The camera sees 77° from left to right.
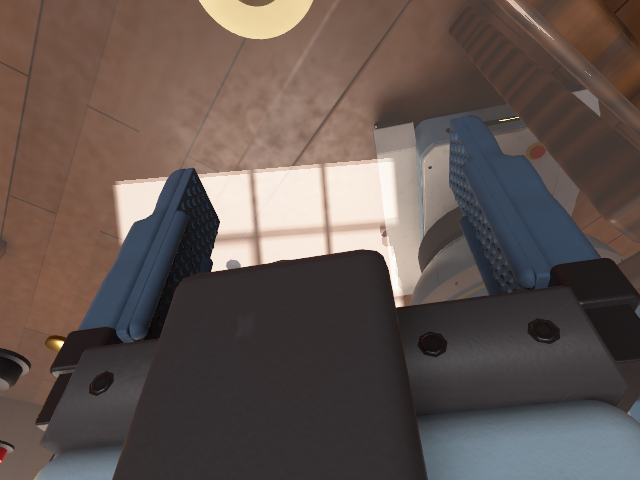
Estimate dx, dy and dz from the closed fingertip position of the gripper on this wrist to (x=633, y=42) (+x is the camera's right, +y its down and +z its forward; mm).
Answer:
(215, -111, 122)

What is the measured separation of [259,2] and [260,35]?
18 millimetres

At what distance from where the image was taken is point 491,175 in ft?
0.372

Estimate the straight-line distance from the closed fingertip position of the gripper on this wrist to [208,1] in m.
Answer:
0.135

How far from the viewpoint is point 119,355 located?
79 mm

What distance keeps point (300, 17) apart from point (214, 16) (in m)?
0.047

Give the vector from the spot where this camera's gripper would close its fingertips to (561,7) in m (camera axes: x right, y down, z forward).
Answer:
(0.155, -0.126, 0.105)

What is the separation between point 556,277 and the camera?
0.083 metres

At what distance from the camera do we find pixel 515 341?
0.213 ft

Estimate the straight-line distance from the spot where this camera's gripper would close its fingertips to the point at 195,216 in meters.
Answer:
0.051

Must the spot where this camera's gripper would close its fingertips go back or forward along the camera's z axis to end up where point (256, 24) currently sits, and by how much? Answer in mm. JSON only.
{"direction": "forward", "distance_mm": 69}

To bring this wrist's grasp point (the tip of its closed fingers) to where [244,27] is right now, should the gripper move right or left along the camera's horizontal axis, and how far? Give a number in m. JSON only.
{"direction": "left", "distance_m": 0.044}

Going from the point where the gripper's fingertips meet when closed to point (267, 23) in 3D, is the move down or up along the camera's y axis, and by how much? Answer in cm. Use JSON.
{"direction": "up", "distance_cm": 9.6}

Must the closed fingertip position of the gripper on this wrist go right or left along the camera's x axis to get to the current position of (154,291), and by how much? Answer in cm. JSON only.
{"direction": "left", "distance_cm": 4.6}

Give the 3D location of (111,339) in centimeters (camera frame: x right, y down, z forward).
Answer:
(-5.0, 2.4, 9.6)

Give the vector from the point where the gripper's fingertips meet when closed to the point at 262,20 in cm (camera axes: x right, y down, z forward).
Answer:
(-3.4, -9.7, 6.8)

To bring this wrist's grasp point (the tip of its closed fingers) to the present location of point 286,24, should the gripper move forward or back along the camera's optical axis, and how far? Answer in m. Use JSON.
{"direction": "forward", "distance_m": 0.069}

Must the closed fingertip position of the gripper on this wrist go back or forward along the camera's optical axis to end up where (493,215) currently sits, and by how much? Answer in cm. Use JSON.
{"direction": "back", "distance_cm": 5.4}

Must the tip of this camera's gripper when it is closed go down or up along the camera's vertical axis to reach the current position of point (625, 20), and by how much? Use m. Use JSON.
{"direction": "up", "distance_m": 0.497}

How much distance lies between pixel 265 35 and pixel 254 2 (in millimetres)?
19
